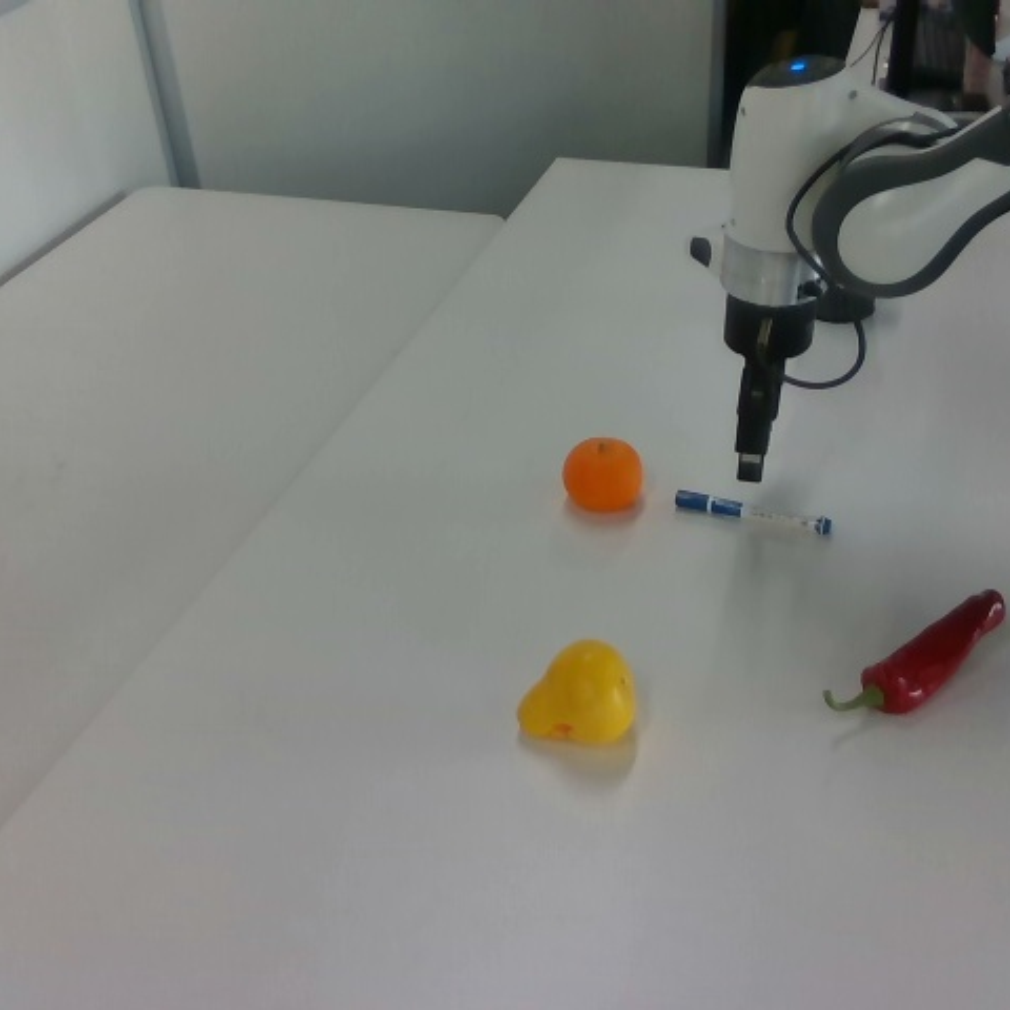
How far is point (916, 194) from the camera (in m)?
0.864
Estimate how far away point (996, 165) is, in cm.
84.4
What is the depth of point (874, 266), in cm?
89.1
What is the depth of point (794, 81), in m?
0.937
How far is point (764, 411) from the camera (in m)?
1.059
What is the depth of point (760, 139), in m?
0.960
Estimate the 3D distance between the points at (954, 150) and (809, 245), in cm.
16.4
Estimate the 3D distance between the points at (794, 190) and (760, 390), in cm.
17.0
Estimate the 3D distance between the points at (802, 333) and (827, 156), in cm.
15.4
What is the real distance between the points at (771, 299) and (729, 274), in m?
0.041
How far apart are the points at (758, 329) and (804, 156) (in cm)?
15.2
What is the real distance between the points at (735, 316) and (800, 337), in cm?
5.6
